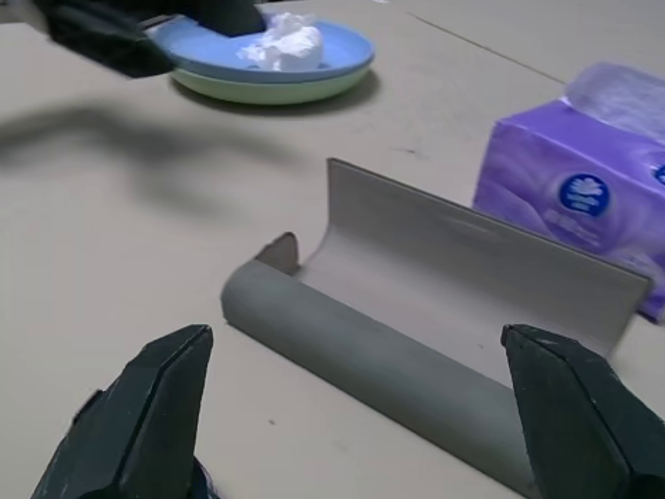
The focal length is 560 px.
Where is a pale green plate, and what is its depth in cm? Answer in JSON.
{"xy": [239, 93], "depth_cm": 42.8}
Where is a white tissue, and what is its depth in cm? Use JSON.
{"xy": [289, 47], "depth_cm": 44.4}
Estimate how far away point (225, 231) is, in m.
0.315
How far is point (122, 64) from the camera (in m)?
0.284
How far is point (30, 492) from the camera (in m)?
0.191
